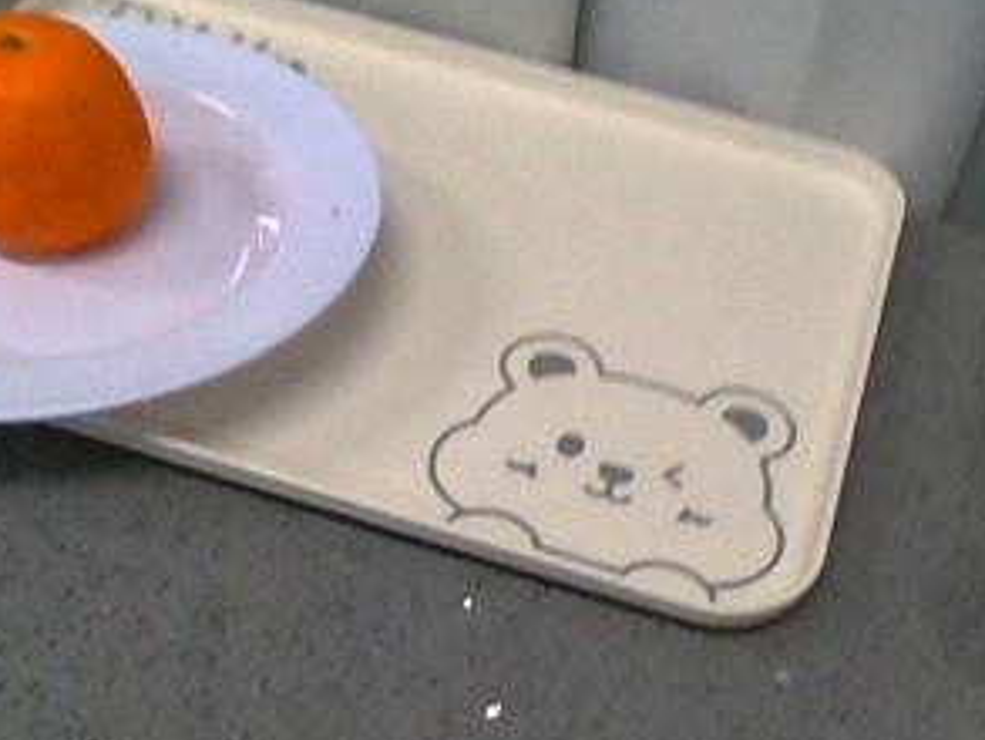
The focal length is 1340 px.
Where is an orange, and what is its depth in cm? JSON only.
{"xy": [25, 109], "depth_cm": 41.8}
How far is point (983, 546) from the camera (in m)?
0.436
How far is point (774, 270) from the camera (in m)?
0.517
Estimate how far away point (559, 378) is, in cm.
46.0
